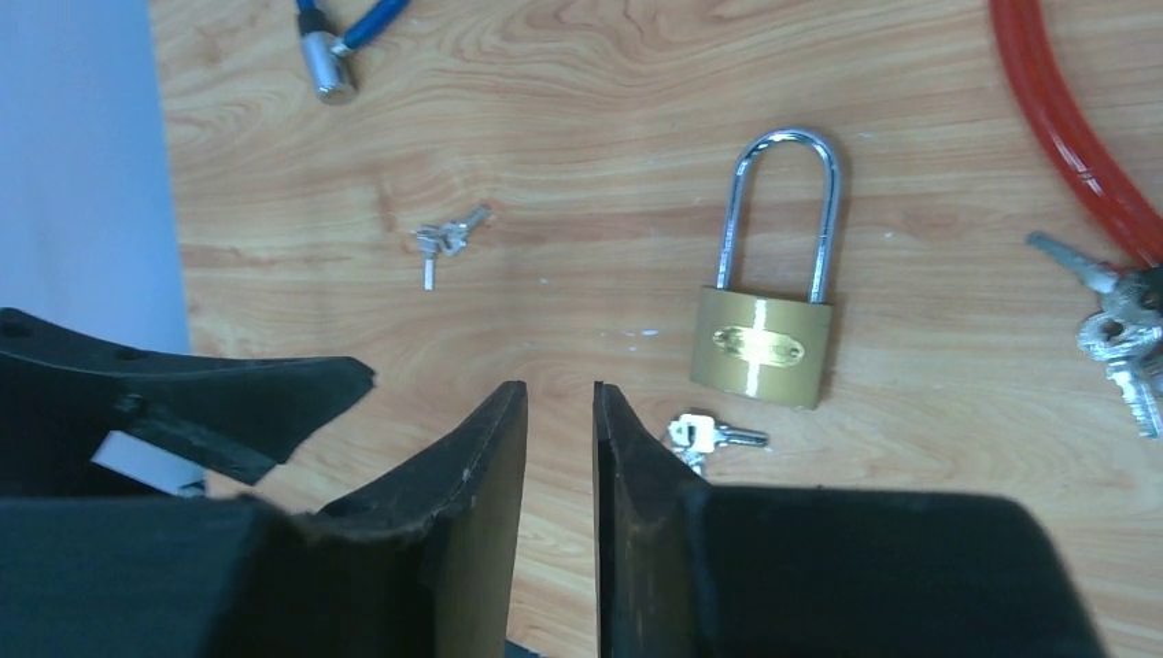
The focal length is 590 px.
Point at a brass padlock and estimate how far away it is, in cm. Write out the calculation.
Location: (761, 336)
Endpoints: (753, 398), (790, 127)
Apparent size = sqrt((790 - 753)^2 + (398 - 127)^2) = 274 px
Real size ≈ 11.4 cm
Distance = focal length * real size / apparent size = 590 * 11.4 / 274 = 24.5 cm
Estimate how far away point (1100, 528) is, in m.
0.206
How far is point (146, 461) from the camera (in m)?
0.605
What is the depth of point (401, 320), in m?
0.403
